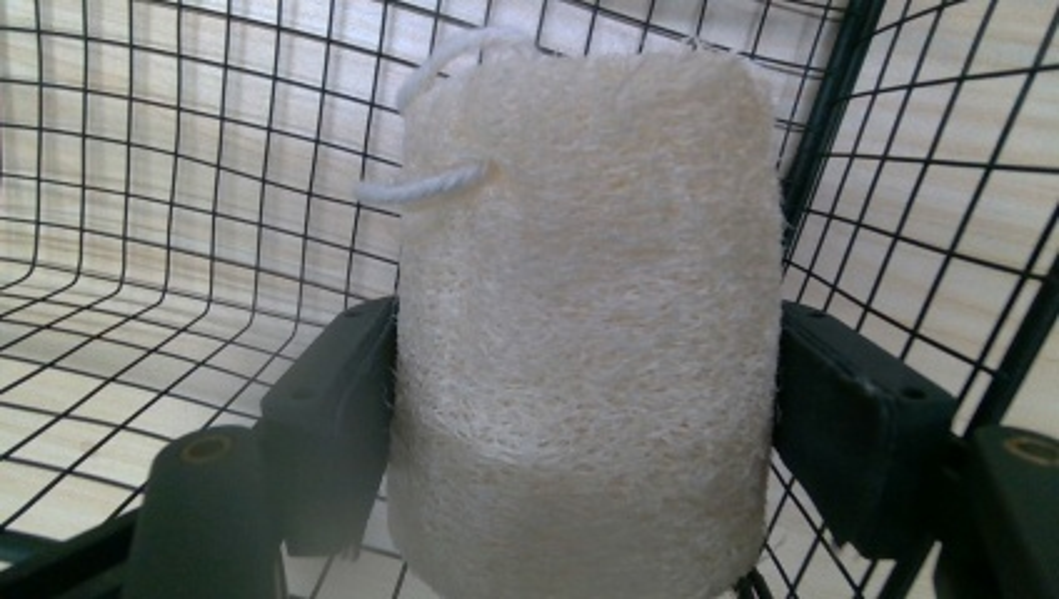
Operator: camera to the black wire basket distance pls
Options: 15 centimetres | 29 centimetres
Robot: 15 centimetres
